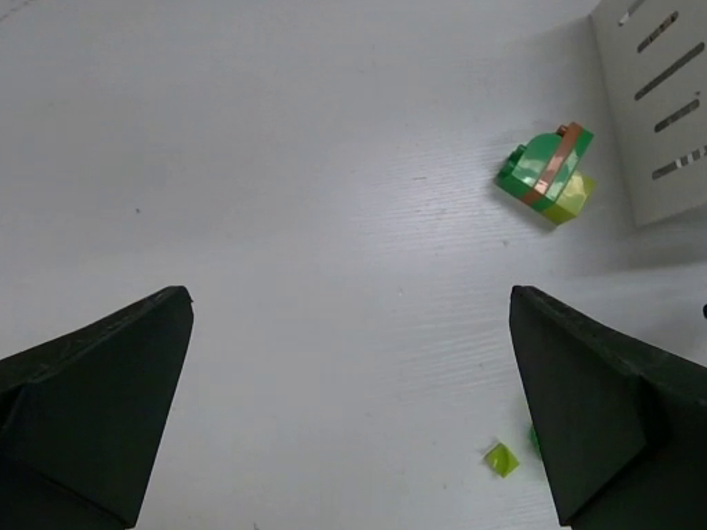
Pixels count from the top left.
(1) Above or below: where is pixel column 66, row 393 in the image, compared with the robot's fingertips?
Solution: below
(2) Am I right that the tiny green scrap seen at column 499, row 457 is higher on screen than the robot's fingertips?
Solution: no
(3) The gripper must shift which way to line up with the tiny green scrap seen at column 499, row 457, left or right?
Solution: right
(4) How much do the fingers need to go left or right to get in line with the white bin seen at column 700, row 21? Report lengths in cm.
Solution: right 21.3
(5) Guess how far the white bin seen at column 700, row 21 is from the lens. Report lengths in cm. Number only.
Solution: 33.0
